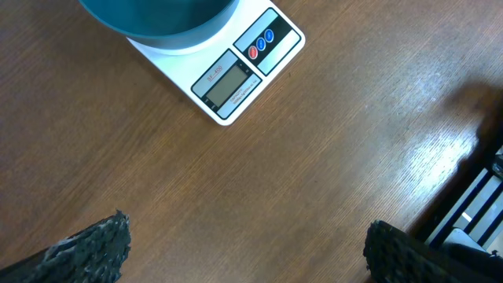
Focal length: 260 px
Query: tell me up or down in the wrist image to point at the white scale at (222, 74)
Result: up
Query: tcp to the white scale at (222, 74) along the approach axis, how far
Roughly is fine.
Result: 24 cm
Query: Is the white scale at (222, 74) sitting left or right of the fingertips?
Result: left
